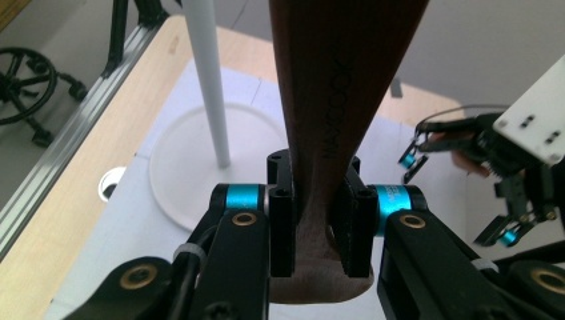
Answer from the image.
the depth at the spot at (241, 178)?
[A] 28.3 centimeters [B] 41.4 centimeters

B

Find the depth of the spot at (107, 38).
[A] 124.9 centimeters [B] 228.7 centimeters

A

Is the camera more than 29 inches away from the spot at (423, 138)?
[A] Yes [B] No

B

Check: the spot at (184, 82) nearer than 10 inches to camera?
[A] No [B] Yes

A

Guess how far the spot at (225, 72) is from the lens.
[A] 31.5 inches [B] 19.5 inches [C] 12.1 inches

B

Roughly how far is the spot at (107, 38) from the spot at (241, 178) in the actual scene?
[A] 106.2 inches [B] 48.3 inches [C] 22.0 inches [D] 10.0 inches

B

